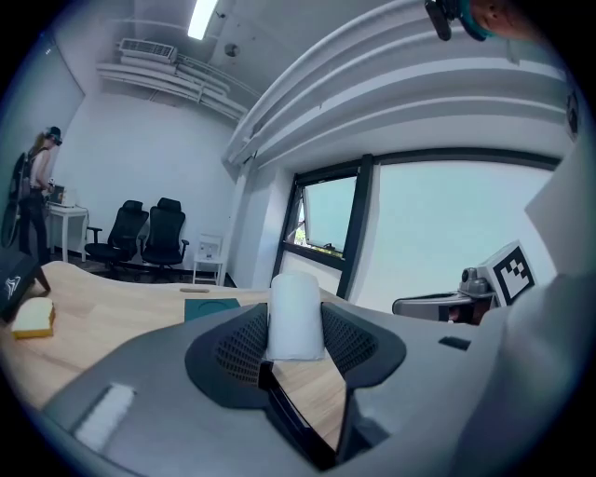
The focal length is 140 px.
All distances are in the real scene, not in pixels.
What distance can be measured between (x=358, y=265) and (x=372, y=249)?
170 millimetres

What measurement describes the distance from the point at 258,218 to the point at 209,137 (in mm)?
1776

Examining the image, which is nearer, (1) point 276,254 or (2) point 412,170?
(2) point 412,170

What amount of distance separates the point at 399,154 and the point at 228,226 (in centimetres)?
215.5

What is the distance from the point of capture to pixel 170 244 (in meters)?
1.652

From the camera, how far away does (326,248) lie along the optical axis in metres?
1.646

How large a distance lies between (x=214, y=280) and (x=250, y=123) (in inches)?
90.02

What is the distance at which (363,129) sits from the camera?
764 millimetres

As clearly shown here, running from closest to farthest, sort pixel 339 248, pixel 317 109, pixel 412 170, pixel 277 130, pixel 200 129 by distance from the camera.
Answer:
1. pixel 412 170
2. pixel 317 109
3. pixel 277 130
4. pixel 339 248
5. pixel 200 129

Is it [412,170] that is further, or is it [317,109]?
[317,109]

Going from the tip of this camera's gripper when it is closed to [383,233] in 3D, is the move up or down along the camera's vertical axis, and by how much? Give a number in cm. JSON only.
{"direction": "up", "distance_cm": 8.2}

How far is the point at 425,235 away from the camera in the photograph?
29.08 inches

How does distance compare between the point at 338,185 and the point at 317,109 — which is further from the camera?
the point at 338,185

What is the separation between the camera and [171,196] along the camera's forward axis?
1.681m

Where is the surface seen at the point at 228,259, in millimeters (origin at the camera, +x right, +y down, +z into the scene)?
(-1329, 432, 2539)

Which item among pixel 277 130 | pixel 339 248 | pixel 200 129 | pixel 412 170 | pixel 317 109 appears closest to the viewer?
pixel 412 170

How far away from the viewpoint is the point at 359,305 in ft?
3.252

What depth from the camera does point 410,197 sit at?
83.1 centimetres

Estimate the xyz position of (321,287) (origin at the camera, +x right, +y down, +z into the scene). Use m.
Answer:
(0.229, 0.477, 1.277)

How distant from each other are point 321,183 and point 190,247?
7.307ft

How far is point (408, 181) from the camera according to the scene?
842 mm

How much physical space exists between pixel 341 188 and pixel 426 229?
872 mm

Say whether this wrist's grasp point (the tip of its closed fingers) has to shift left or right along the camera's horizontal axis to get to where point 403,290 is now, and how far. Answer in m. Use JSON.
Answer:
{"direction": "right", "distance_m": 0.714}

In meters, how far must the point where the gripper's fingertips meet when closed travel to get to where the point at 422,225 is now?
1.056

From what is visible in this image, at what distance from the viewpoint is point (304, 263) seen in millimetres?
1497

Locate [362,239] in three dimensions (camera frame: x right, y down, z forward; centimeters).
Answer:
(49.9, 2.1, 102.1)

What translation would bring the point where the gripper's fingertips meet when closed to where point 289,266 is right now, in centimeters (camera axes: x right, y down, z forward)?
(-11.1, 31.3, 158.9)
